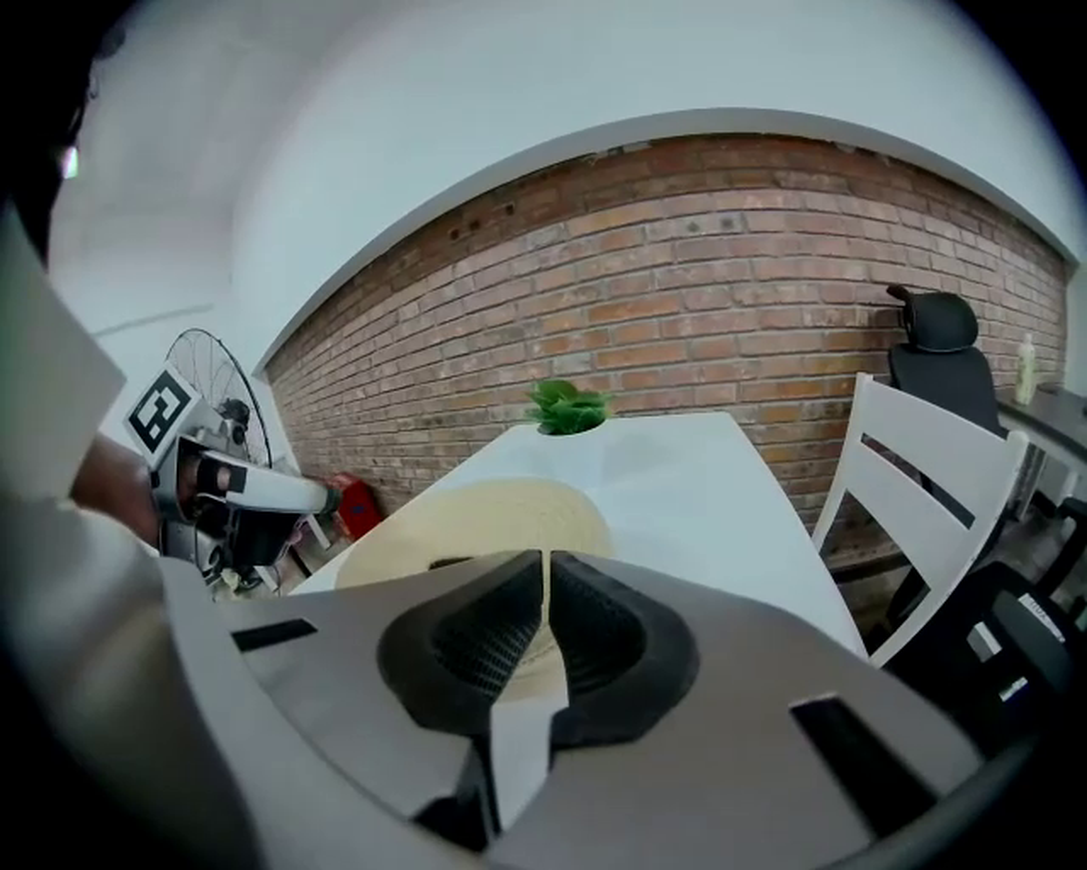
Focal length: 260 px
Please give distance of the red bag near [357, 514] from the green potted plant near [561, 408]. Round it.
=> roughly 155 centimetres
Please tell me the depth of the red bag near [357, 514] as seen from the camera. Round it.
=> roughly 128 centimetres
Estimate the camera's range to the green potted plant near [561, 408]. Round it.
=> roughly 36 centimetres
